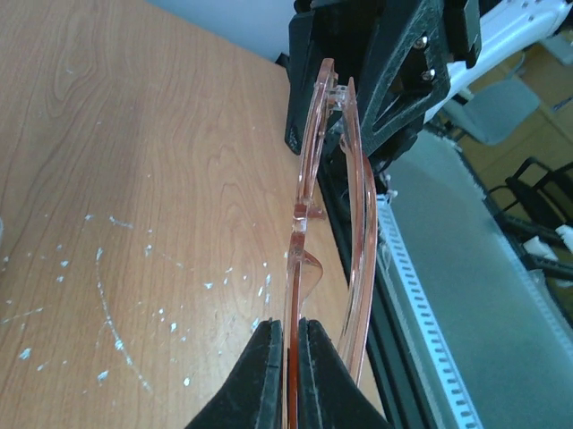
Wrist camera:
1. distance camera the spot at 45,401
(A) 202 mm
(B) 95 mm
(A) 202 mm
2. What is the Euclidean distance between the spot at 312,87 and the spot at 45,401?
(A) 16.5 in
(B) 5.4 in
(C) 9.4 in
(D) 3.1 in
(C) 9.4 in
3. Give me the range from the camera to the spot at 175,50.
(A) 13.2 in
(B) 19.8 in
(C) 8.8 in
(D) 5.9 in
(B) 19.8 in
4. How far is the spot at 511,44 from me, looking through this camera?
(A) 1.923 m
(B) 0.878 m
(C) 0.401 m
(C) 0.401 m
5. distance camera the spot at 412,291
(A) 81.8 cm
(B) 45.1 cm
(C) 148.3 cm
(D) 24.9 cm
(B) 45.1 cm
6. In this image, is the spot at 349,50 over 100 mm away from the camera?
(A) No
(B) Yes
(B) Yes
